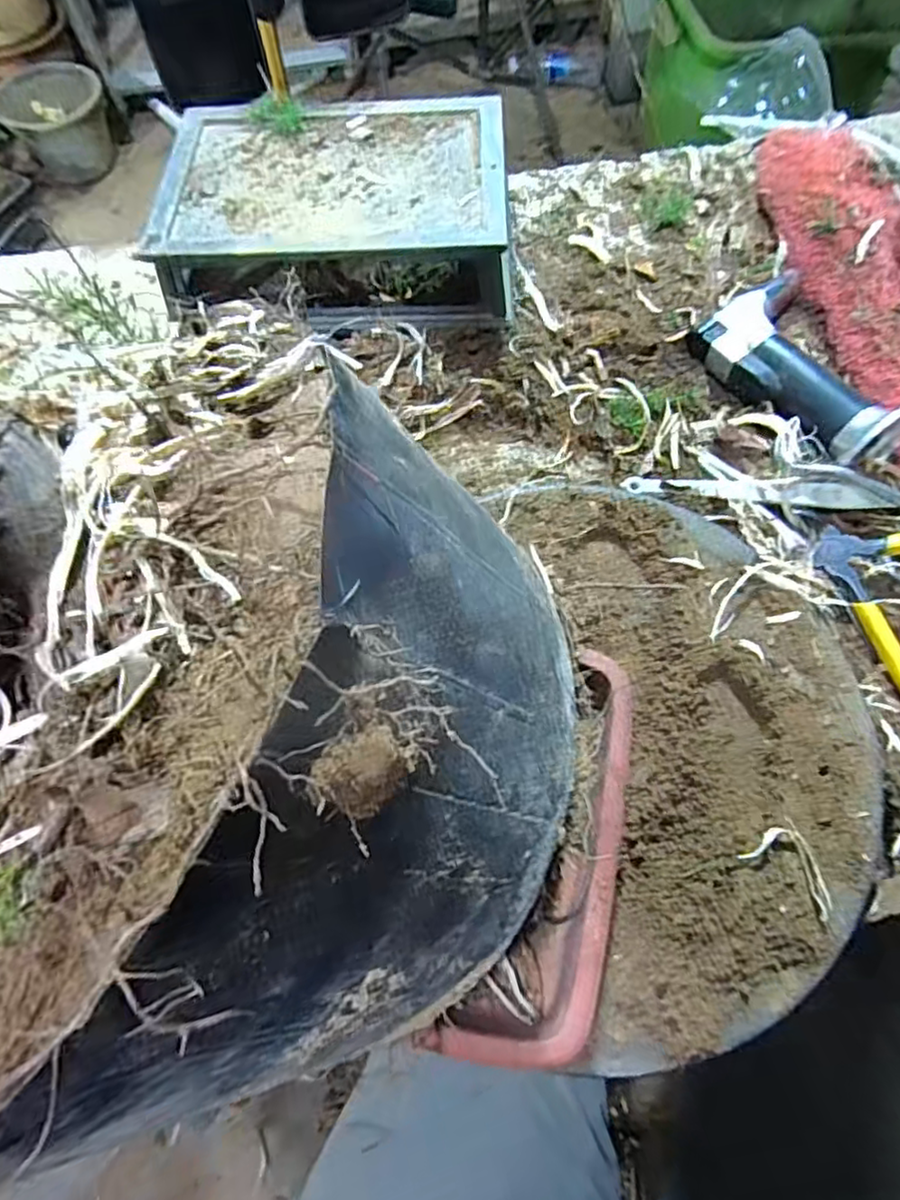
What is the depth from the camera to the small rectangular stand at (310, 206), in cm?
39.0
